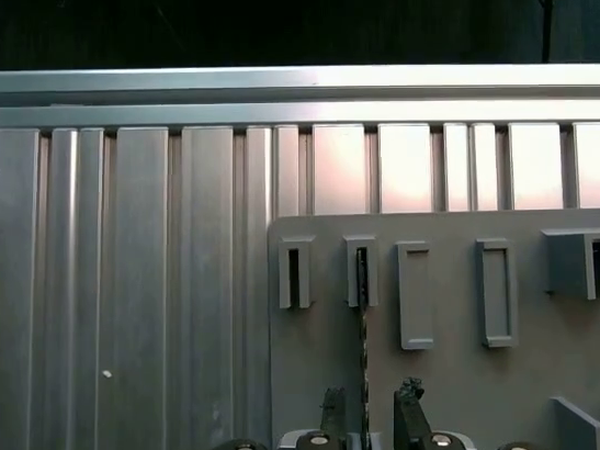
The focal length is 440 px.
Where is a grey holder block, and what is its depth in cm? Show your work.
Pixel: (496, 267)
Opposite edges: (495, 240), (499, 347)
Size in the image = sqrt((499 - 495)^2 + (347 - 240)^2) = 107 px
True size: about 5.9 cm
Depth = focal length * true size / size in the image = 440 * 5.9 / 107 = 24.3 cm
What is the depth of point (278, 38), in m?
1.101
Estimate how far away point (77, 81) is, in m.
0.262
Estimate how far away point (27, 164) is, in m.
0.259
